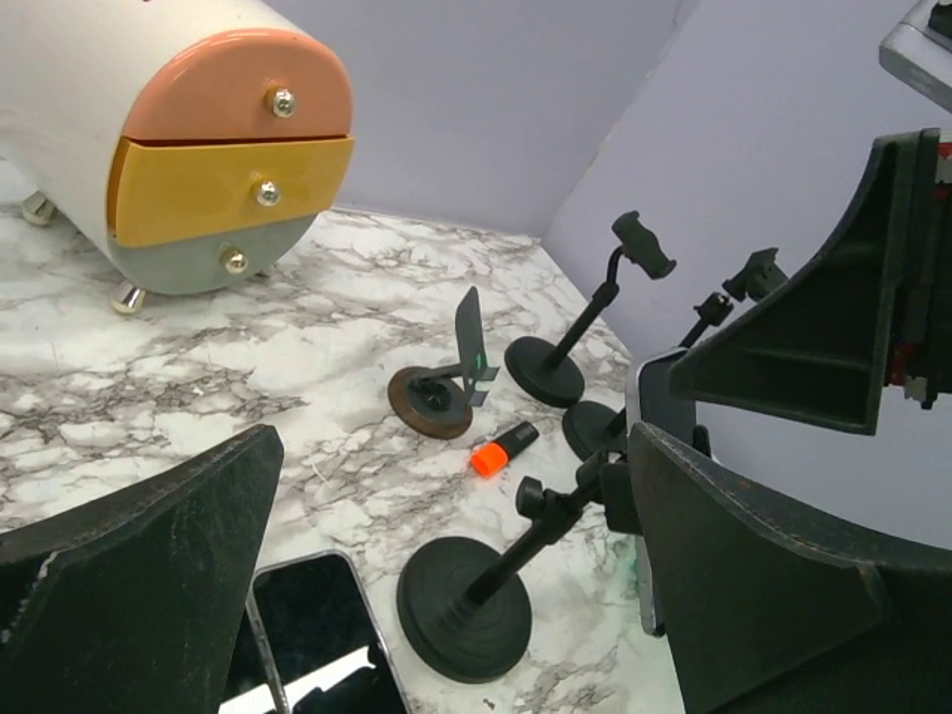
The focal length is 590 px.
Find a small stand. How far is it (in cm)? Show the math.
Position in the image: (540, 365)
Edge pixels: (528, 392), (657, 239)
Apparent span = sqrt((657 - 528)^2 + (392 - 239)^2) = 200 px
Actual span ≈ 22.6 cm
Depth = focal length * actual span / apparent span = 590 * 22.6 / 200 = 66.7 cm
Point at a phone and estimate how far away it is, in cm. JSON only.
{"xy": [308, 655], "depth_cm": 36.5}
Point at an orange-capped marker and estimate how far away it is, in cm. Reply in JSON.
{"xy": [491, 460], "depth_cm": 56.7}
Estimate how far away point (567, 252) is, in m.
1.04
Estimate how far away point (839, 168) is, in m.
0.71
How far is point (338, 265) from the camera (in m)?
0.70
